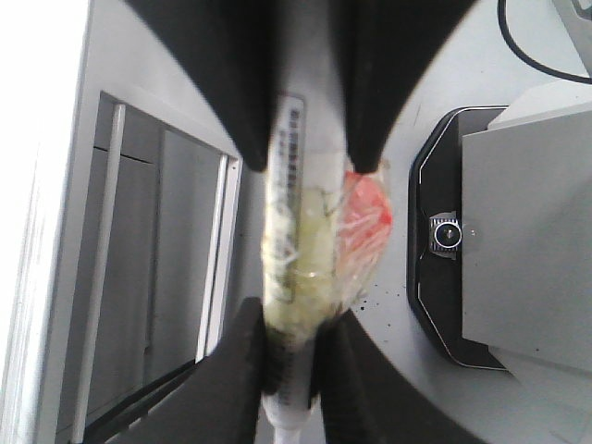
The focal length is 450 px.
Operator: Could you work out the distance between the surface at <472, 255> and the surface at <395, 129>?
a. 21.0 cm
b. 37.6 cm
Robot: b. 37.6 cm
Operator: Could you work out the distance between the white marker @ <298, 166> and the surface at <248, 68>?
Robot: 2.1 cm
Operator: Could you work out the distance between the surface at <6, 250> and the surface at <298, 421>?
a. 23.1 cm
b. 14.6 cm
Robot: a. 23.1 cm
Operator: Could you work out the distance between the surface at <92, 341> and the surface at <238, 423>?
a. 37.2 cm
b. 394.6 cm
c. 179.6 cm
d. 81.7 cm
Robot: a. 37.2 cm
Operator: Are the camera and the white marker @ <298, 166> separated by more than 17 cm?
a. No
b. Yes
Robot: a. No
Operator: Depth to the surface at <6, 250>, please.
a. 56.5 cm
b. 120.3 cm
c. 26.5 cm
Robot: c. 26.5 cm
